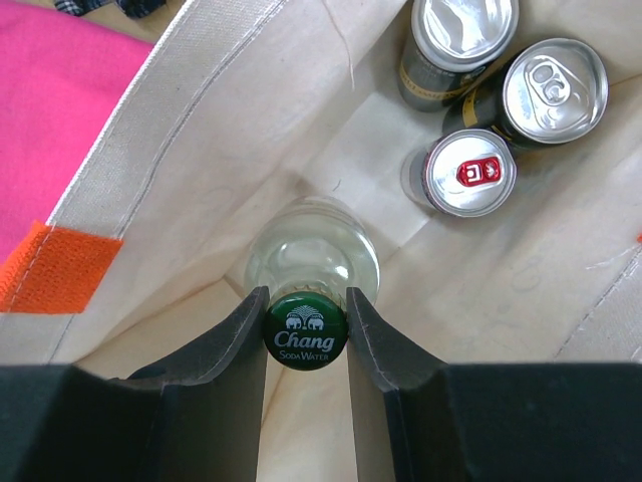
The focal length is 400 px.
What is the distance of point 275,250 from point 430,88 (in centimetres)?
17.0

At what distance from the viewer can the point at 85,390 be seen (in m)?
0.035

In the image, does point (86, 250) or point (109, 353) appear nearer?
point (86, 250)

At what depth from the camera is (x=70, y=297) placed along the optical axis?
157mm

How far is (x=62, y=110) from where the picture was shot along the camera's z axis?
1.149 ft

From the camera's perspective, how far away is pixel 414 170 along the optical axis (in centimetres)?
35.8

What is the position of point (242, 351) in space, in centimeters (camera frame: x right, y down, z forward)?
(-1.8, 2.5, 8.9)

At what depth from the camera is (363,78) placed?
31.8 cm

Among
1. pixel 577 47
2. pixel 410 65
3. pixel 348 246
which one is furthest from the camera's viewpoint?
pixel 410 65

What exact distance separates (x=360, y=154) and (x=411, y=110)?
0.192 feet

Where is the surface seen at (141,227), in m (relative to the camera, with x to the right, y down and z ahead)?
(-0.079, -0.007, 0.171)

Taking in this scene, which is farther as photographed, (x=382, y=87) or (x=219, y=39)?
(x=382, y=87)

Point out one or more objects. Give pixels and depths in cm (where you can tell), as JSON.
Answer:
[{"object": "green cap", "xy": [305, 331], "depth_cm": 9.9}, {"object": "clear glass bottle", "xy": [313, 256]}]

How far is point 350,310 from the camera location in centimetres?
12.4

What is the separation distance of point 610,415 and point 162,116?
0.503ft

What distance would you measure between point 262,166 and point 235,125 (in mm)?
39

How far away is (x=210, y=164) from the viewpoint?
0.182 meters

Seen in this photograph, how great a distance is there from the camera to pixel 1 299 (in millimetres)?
140
